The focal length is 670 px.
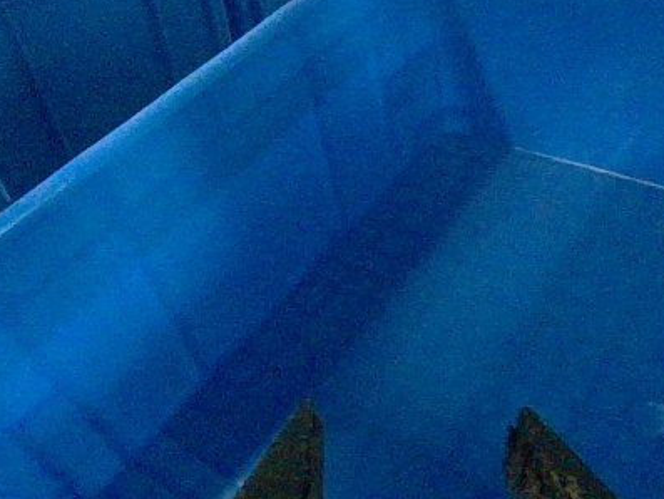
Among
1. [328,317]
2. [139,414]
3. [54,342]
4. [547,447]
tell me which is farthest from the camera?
[328,317]

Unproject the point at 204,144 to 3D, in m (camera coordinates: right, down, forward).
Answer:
(-0.062, -0.051, 0.332)

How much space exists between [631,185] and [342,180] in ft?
0.647

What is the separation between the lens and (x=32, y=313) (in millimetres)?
281

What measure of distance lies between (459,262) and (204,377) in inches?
6.94

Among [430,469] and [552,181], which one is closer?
[430,469]

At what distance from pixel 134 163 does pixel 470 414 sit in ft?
0.702

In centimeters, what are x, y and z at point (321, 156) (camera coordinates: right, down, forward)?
(-0.6, -5.7, 41.9)

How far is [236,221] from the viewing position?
0.370 metres

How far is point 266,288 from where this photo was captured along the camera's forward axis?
0.415 m

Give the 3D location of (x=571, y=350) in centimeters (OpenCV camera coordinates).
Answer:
(13.5, 5.8, 37.3)

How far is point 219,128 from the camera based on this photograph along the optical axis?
1.106 feet

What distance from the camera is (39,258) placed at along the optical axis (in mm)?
277

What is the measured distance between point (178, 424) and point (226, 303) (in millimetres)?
72

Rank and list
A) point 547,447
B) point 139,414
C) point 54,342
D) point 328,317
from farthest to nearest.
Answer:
point 328,317, point 139,414, point 54,342, point 547,447

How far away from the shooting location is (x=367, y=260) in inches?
17.71

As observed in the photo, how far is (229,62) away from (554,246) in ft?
0.767

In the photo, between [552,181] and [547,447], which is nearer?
[547,447]

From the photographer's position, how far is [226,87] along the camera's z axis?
33.3 centimetres

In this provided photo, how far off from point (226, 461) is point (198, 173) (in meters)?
0.150

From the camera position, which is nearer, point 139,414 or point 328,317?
point 139,414

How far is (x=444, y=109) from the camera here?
517 mm

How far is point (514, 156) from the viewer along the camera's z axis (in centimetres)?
49.5
